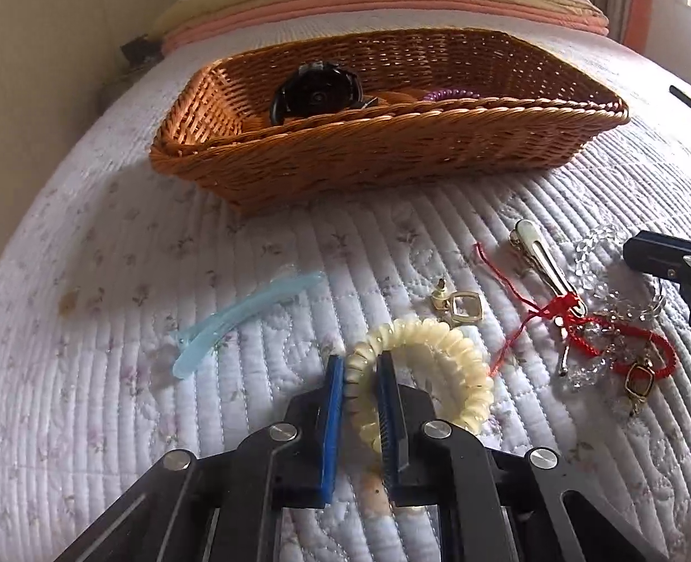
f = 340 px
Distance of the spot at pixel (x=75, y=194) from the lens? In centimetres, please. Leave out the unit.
25.6
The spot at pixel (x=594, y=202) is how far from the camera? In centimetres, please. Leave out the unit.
17.9
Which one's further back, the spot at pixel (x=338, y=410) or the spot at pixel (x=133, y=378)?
spot at pixel (x=133, y=378)
